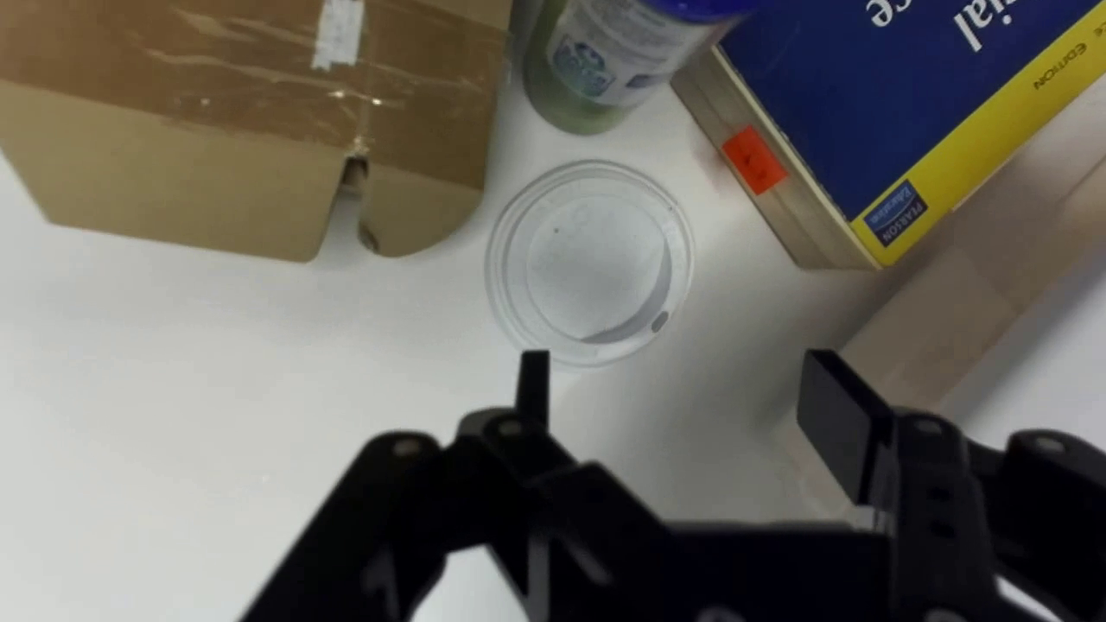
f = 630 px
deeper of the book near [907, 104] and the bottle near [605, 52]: The book
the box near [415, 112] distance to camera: 20.8 cm
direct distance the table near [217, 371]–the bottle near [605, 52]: 19.5 cm
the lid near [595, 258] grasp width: 9.5 cm
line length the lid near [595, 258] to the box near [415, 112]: 10.4 cm
